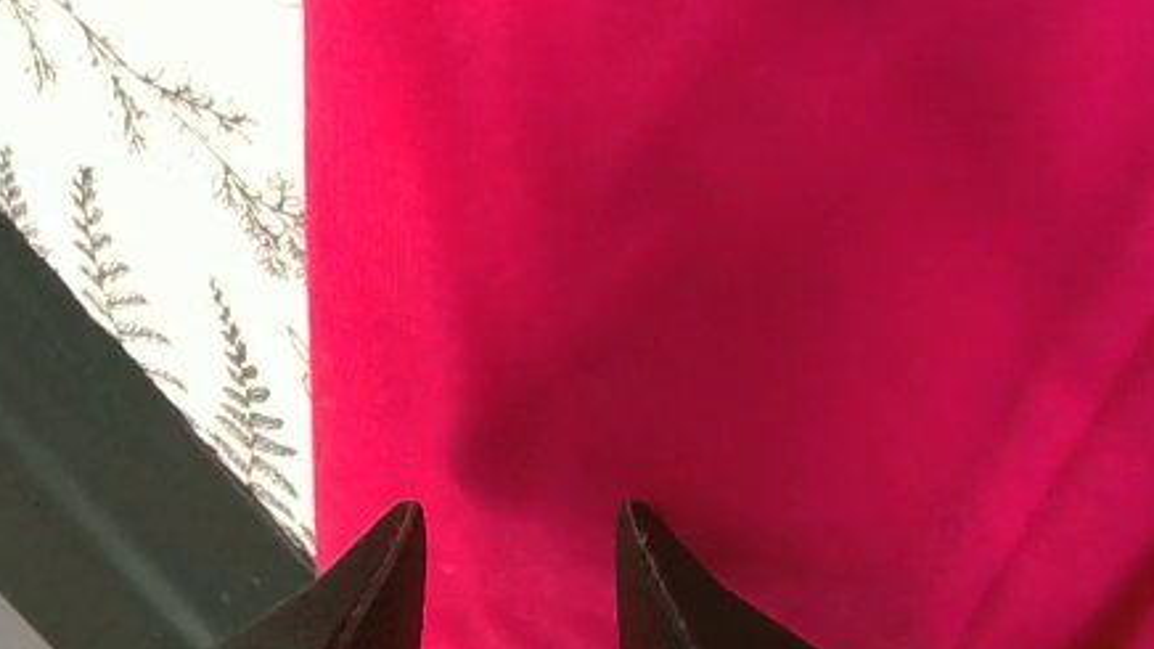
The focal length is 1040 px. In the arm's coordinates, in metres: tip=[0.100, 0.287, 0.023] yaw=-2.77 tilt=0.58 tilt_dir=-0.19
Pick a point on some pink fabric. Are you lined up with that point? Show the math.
Pink fabric: pixel (840, 141)
Spot straight below the gripper: (547, 490)
Error right in the image ≈ 0.034 m
Error up in the image ≈ 0.060 m
Image right, in the arm's axes = (cos(yaw), sin(yaw)) = (cos(-2.77), sin(-2.77)) = (-0.932, -0.363)
Image up, in the arm's axes = (-sin(yaw), cos(yaw)) = (0.363, -0.932)
Move = error right × image right + error up × image up = 0.034 × (-0.932, -0.363) + 0.060 × (0.363, -0.932) = (-0.010, -0.068) m
New position = tip + move = (0.100, 0.287) + (-0.010, -0.068) = (0.090, 0.219) m
Length of the move = √((-0.010)² + (-0.068)²) = 0.069 m
Lined up (within 0.02 m)? 0.069 ≥ 0.02, so no
